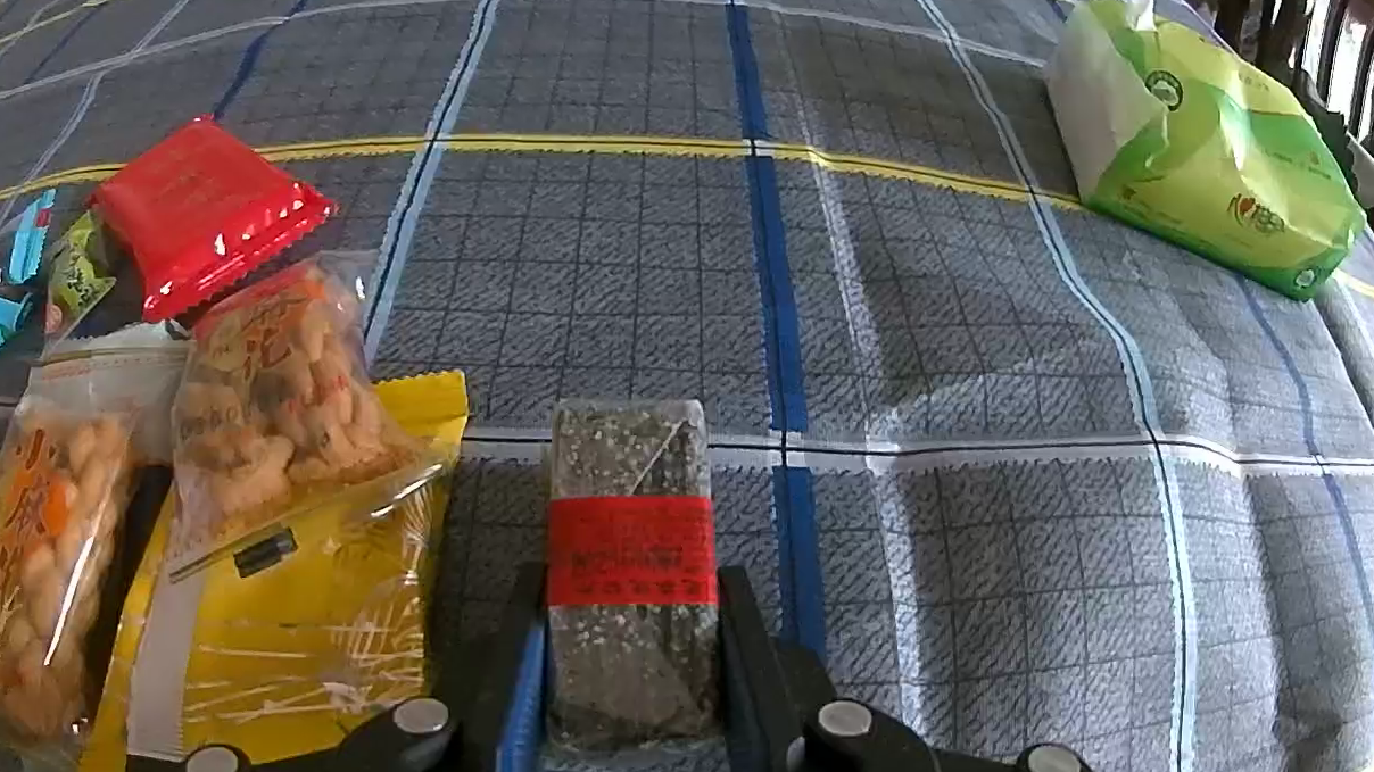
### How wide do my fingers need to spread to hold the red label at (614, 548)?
0.017 m

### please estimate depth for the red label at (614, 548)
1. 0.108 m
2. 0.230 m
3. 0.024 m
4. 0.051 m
1. 0.108 m

